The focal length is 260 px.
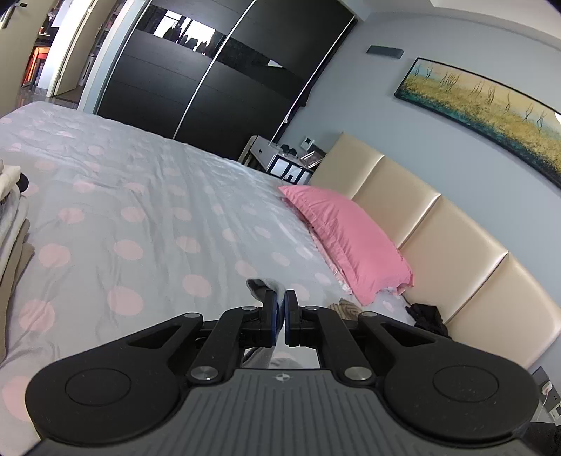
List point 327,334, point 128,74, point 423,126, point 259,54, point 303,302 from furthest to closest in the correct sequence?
1. point 259,54
2. point 128,74
3. point 423,126
4. point 303,302
5. point 327,334

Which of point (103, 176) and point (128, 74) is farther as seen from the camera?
point (128, 74)

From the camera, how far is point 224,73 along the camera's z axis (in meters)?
1.93

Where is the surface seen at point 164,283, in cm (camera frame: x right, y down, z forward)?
(-25.0, 10.2, 50.7)

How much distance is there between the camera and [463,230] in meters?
1.02

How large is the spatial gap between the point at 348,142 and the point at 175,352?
1.86 meters

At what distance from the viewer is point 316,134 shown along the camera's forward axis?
2.17 meters

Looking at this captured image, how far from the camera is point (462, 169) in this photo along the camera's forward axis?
1138 millimetres

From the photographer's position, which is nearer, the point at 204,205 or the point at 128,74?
the point at 204,205

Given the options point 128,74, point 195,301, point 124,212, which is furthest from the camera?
point 128,74

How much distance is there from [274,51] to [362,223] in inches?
72.55

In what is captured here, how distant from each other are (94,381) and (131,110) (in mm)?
2407

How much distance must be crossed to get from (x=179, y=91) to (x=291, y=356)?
86.71 inches

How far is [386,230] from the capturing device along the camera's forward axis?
1366 millimetres

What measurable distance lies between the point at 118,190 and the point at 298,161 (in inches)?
60.50

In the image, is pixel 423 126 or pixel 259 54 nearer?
pixel 423 126

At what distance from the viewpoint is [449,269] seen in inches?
41.19

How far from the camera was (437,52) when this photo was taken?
1293 millimetres

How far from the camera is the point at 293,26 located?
1.85 metres

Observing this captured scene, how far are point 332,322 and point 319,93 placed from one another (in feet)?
8.49

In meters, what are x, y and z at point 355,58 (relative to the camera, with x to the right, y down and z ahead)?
(0.664, -1.618, 1.941)

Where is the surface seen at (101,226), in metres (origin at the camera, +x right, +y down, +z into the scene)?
(-0.426, -0.020, 0.510)

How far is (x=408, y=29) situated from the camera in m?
1.50
